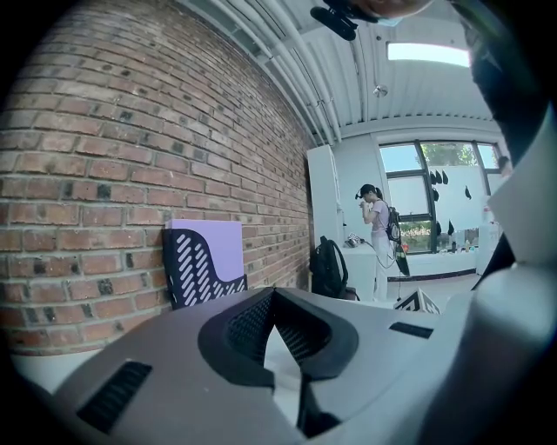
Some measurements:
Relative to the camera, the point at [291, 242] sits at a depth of 101.9 centimeters.
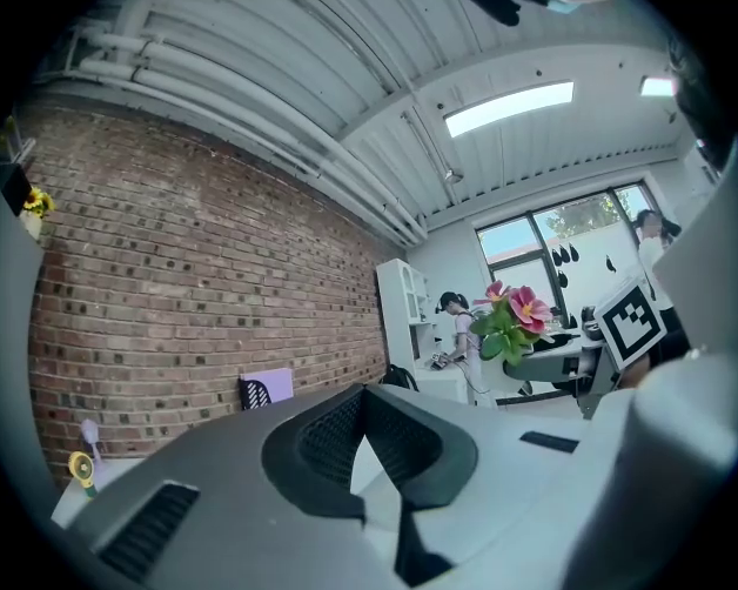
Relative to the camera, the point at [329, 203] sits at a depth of 157.6 centimeters.
